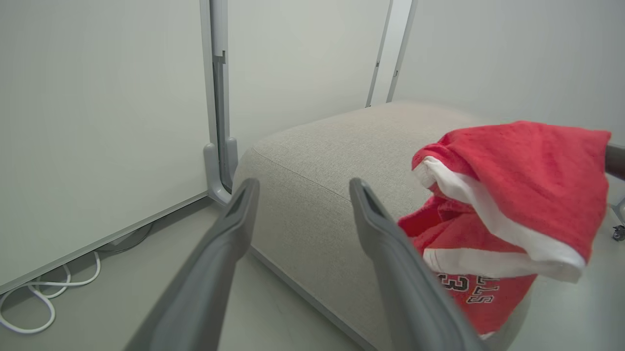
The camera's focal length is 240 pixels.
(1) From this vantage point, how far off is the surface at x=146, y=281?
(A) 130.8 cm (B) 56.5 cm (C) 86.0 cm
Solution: B
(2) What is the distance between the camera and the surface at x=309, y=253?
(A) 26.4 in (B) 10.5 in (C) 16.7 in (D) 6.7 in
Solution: C
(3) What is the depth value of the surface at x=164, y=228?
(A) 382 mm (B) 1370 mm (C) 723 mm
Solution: C
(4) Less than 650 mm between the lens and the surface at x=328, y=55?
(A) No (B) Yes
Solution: A
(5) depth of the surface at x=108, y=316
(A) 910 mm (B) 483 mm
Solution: B
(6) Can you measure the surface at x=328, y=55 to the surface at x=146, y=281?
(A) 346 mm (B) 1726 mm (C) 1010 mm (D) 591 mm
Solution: C
